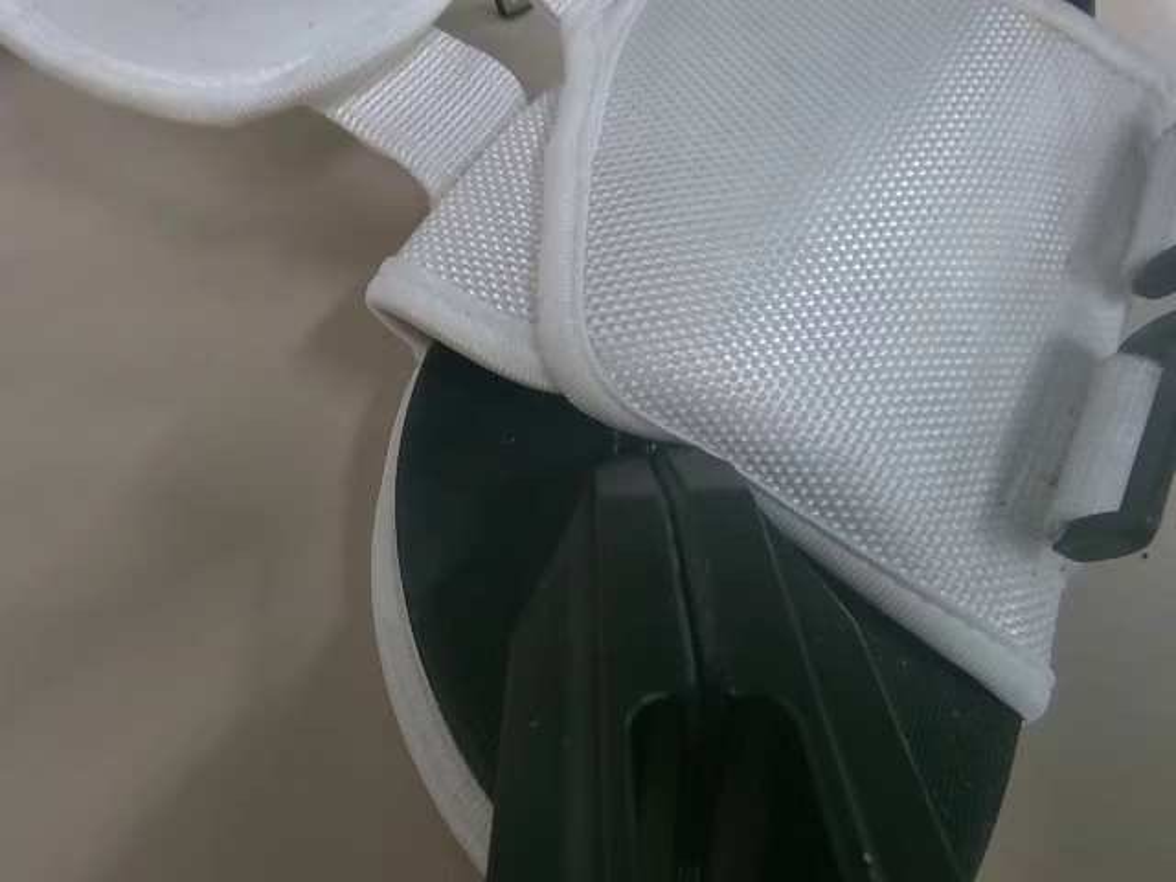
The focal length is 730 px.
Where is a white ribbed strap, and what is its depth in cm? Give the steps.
Pixel: (430, 109)
Endpoints: (377, 151), (472, 48)
Apparent size = sqrt((472 - 377)^2 + (151 - 48)^2) = 140 px
Physical size ≈ 2.3 cm
Distance from the camera = focal length * physical size / apparent size = 730 * 2.3 / 140 = 12.0 cm
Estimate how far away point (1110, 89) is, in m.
0.12
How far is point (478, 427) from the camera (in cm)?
9.3
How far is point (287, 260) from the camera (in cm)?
12.7
